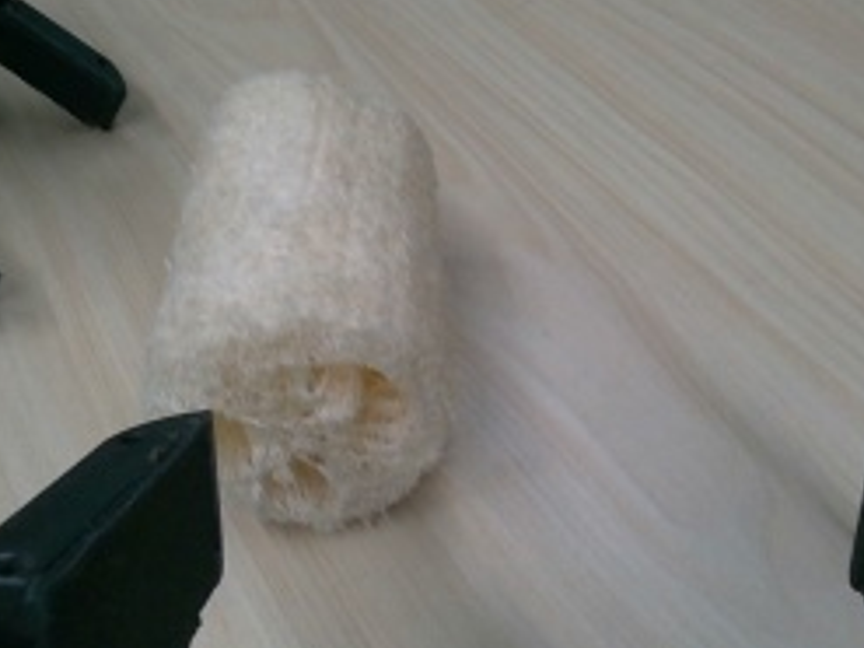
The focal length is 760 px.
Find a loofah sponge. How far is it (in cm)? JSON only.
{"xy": [299, 338], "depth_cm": 13.5}
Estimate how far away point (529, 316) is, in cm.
20.9
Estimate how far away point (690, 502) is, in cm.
17.7
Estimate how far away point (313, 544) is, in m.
0.18
